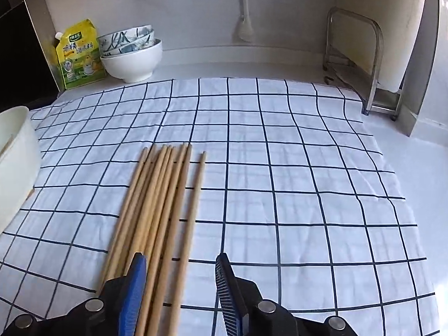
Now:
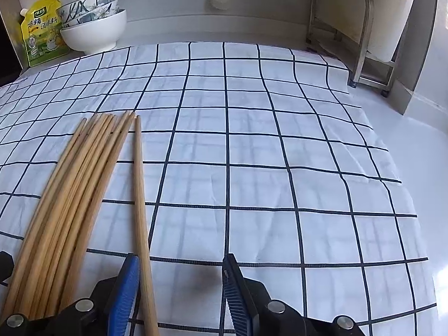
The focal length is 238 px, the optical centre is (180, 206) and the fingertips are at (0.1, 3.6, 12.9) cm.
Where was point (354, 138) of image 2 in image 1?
[367, 164]
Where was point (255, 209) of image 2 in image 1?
[296, 225]
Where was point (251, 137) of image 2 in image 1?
[288, 168]
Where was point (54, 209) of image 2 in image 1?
[138, 227]
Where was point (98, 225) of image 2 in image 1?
[177, 239]
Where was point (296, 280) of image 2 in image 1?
[327, 275]
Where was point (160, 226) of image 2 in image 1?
[228, 239]
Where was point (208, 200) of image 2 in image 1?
[262, 219]
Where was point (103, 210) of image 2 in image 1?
[180, 227]
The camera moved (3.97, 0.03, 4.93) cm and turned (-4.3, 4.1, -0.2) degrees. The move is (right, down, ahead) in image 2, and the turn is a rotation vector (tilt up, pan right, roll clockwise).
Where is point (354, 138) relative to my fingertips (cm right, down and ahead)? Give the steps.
Same point in image 1: (367, 164)
Lens distortion: too large to triangulate
Depth: about 18.1 cm
Right of the camera: about 17.2 cm
Down from the camera: about -6.8 cm
Offset = (right, down, depth) - fingertips = (17.2, -6.8, 18.1) - (0.1, 3.6, 12.9) = (17.1, -10.4, 5.2) cm
Is that point where the fingertips would close? no
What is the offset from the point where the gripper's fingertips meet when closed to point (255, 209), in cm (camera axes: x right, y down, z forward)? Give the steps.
Same point in image 1: (296, 225)
Lens distortion: too large to triangulate
Depth: about 15.1 cm
Right of the camera = (x - centre x) * depth / focal length = (255 - 180) * 15.1 / 238 = 4.8 cm
Down from the camera = (y - centre y) * depth / focal length = (209 - 206) * 15.1 / 238 = 0.2 cm
Offset = (right, down, depth) - fingertips = (4.8, 0.2, 15.1) - (0.1, 3.6, 12.9) = (4.7, -3.4, 2.2) cm
Is that point where the fingertips would close? no
